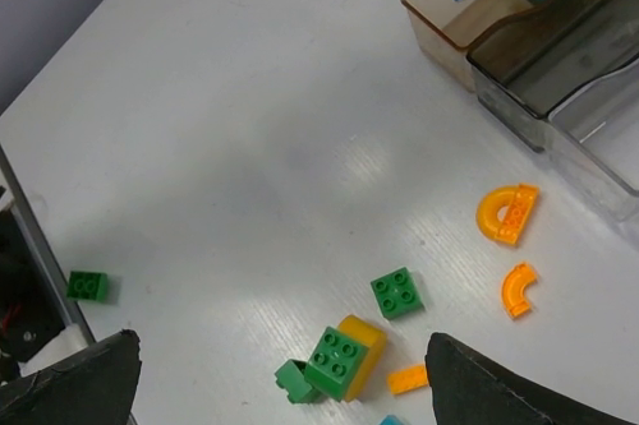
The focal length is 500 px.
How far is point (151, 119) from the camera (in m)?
0.576
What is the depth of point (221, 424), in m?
0.456
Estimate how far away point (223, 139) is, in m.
0.528
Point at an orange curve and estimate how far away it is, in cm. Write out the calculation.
Location: (516, 289)
Endpoints: (511, 317), (524, 261)
Size in the image = √((524 - 511)² + (317 - 261)²) = 57 px
True size ≈ 4.4 cm
Depth = focal length · true size / size in the image = 500 · 4.4 / 57 = 38.6 cm
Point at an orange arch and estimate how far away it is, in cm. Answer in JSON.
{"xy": [508, 215], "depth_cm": 38.7}
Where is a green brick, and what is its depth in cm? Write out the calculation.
Location: (396, 292)
Endpoints: (388, 274), (405, 314)
Size in the image = √((405 - 388)² + (314 - 274)²) = 43 px
True size ≈ 3.5 cm
Depth = focal length · true size / size in the image = 500 · 3.5 / 43 = 40.7 cm
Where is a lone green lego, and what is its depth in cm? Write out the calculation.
Location: (87, 285)
Endpoints: (68, 283), (111, 289)
Size in the image = √((111 - 68)² + (289 - 283)²) = 43 px
True size ≈ 4.7 cm
Depth = focal length · true size / size in the image = 500 · 4.7 / 43 = 54.7 cm
